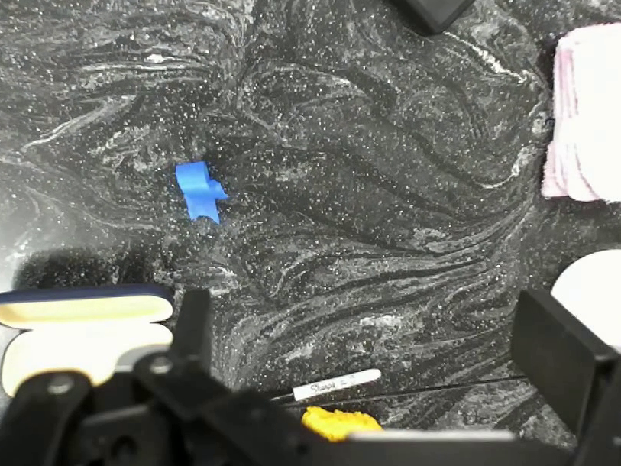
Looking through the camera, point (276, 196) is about 49.3 cm away.
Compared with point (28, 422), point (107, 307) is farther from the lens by 37.3 cm.
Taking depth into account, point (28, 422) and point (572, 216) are 54.1 cm apart.
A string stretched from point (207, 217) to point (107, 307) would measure 11.6 cm.
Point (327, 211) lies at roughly 50.4 cm from the camera.
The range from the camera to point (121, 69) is 44.1 cm.
